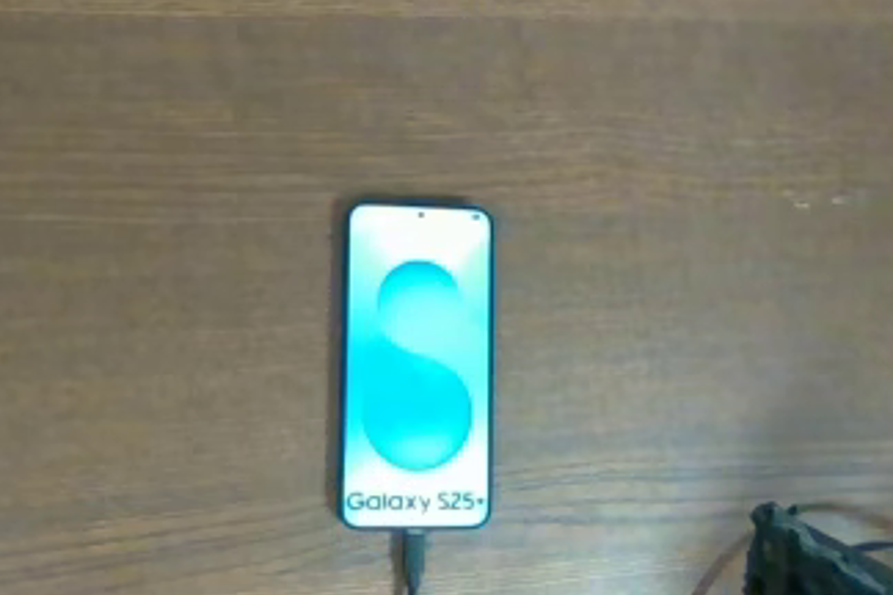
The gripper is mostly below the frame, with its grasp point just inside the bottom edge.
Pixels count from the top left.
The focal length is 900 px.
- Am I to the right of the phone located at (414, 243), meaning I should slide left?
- No
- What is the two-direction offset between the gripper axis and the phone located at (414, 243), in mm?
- 44 millimeters right; 120 millimeters down
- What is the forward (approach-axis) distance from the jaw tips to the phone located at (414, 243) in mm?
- 334 millimeters
